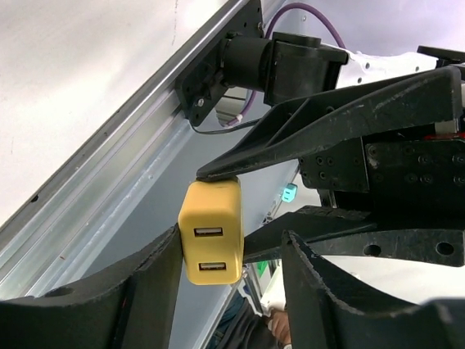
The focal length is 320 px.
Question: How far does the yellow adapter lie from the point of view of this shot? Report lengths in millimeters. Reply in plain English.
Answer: The yellow adapter is at a depth of 138 mm.

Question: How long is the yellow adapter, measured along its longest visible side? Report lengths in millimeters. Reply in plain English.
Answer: The physical length of the yellow adapter comes to roughly 48 mm.

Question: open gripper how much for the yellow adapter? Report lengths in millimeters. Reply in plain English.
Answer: The yellow adapter measures 27 mm across.

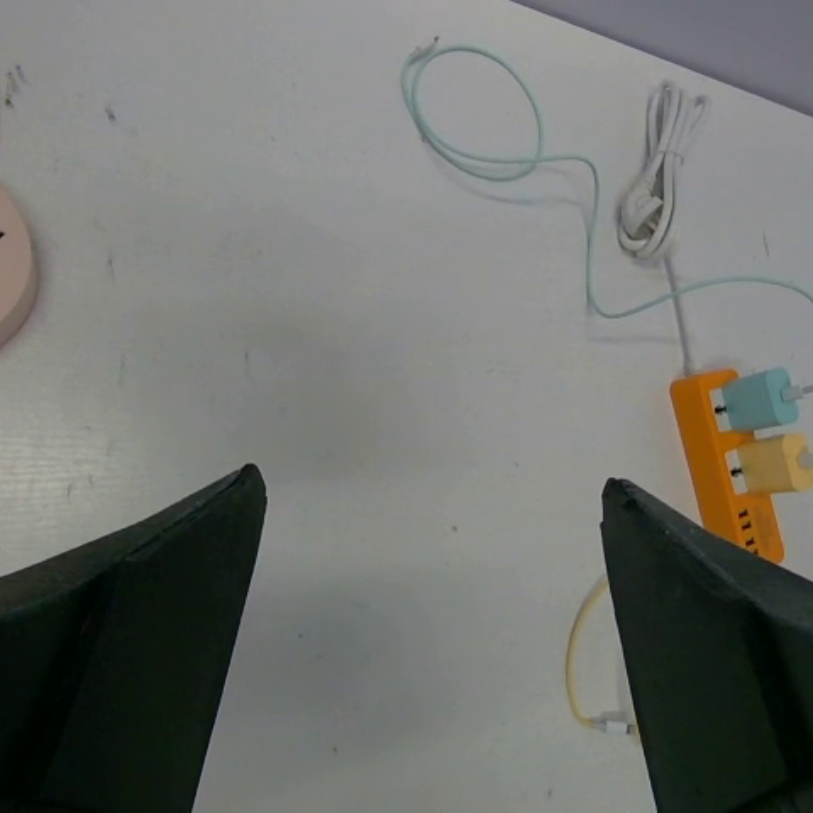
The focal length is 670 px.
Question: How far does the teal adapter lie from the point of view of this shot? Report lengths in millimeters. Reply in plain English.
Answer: The teal adapter is at a depth of 499 mm.

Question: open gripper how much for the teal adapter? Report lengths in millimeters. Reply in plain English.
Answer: The teal adapter measures 50 mm across.

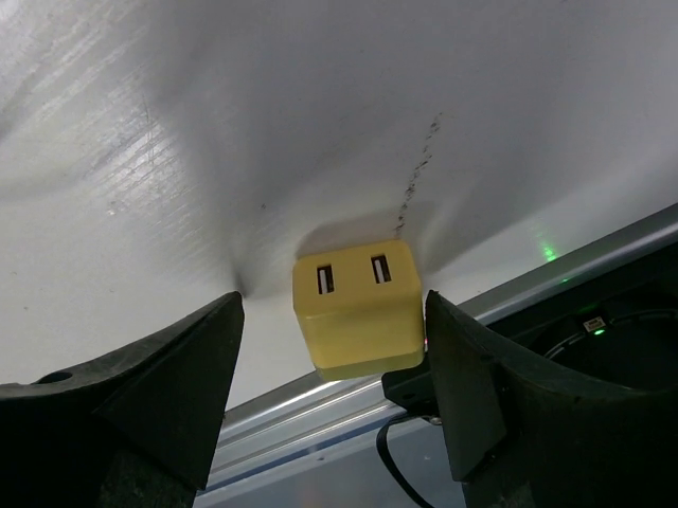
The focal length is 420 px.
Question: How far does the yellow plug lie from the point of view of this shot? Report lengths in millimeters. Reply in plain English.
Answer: The yellow plug is at a depth of 126 mm.

